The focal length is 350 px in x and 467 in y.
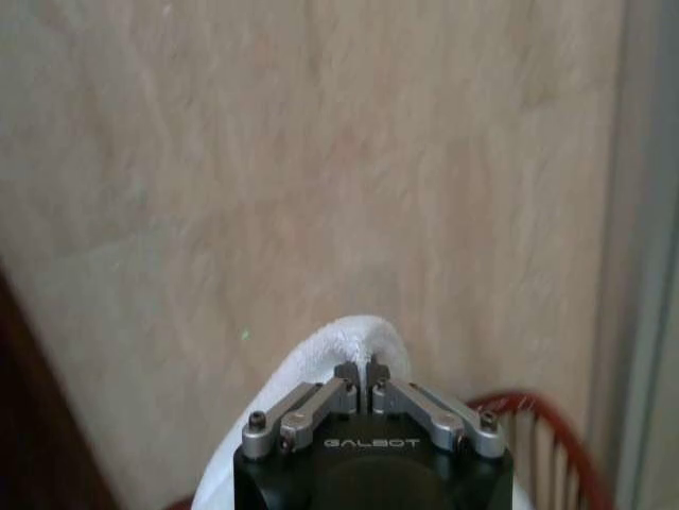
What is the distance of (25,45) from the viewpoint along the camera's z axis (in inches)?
8.87

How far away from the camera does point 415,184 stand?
29.0 cm

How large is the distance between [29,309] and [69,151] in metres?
0.108

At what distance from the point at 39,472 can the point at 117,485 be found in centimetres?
6.7

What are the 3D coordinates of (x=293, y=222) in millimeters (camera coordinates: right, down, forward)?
(-41, -24, 285)

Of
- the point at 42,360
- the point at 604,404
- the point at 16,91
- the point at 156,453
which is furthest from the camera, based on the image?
the point at 604,404

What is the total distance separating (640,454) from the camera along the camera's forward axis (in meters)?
0.373

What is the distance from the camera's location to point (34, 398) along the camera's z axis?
275mm

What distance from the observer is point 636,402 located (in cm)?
35.0

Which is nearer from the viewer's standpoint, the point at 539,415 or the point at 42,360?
the point at 42,360

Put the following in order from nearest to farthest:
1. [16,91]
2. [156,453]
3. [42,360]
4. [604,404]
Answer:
[16,91] < [42,360] < [156,453] < [604,404]

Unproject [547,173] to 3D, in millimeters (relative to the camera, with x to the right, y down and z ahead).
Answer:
(183, -59, 303)

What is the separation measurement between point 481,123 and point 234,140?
0.655 ft

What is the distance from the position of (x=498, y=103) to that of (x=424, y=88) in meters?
0.064

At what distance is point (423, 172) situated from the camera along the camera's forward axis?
0.288 meters

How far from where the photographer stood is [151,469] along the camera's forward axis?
330mm

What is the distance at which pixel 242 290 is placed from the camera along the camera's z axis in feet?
0.965

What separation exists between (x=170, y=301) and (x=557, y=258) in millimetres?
358

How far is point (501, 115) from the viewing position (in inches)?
11.16

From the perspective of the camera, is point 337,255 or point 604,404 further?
point 604,404

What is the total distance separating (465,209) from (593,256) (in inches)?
5.76

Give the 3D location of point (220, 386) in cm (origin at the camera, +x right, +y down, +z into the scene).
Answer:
(-11.4, 8.6, 31.5)

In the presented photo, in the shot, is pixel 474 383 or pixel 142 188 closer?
pixel 142 188
